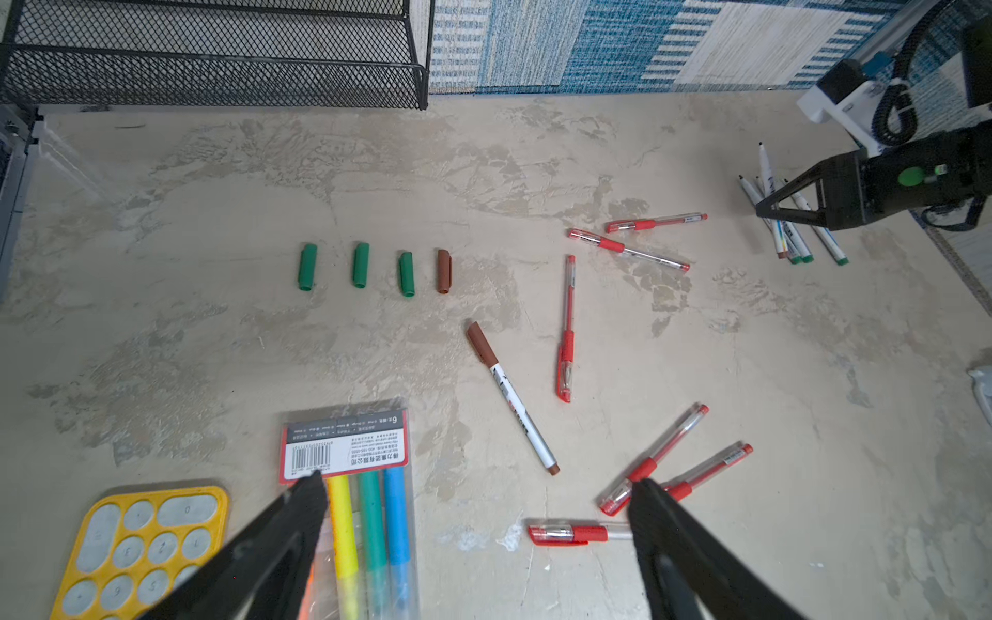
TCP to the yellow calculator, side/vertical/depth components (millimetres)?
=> left by 218, then down by 146, then forward by 76
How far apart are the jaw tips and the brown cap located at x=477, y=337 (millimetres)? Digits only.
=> 229
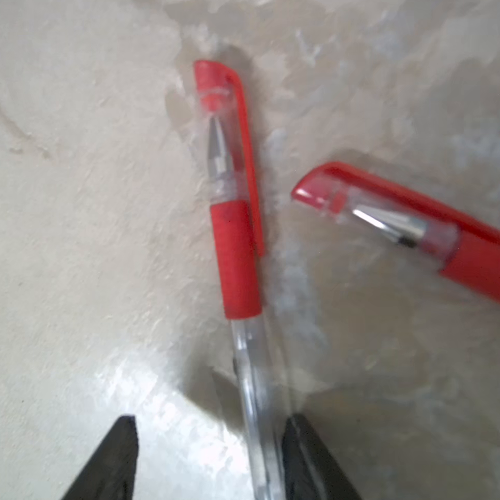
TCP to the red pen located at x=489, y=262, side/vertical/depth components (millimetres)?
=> right by 58, then up by 52, then forward by 2
